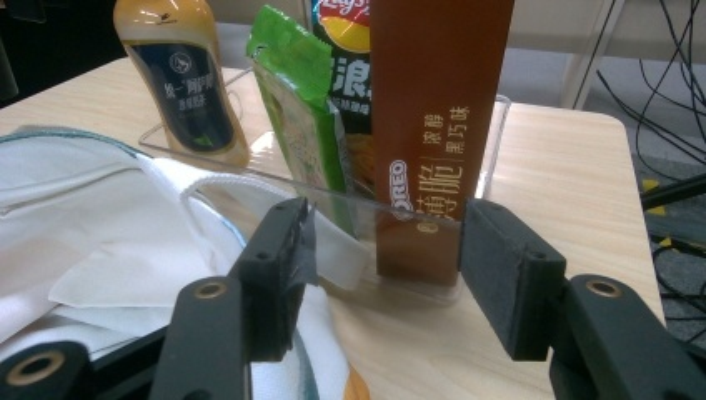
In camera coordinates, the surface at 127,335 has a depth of 0.23 meters.
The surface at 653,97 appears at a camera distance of 1.66 meters.
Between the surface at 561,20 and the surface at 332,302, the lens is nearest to the surface at 332,302.
